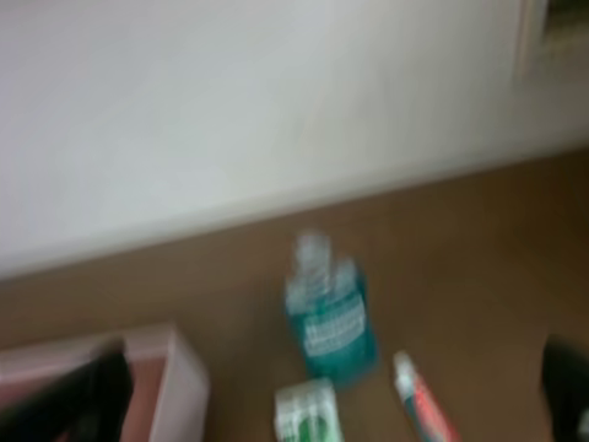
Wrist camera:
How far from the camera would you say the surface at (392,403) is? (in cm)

I'd estimate 38.2 centimetres.

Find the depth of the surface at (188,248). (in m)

0.646 metres or so.

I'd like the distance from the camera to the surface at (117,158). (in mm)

602 millimetres from the camera.

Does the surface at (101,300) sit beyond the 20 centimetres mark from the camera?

yep

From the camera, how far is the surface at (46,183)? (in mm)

Somewhere near 618 millimetres.

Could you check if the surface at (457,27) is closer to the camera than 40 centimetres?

nope

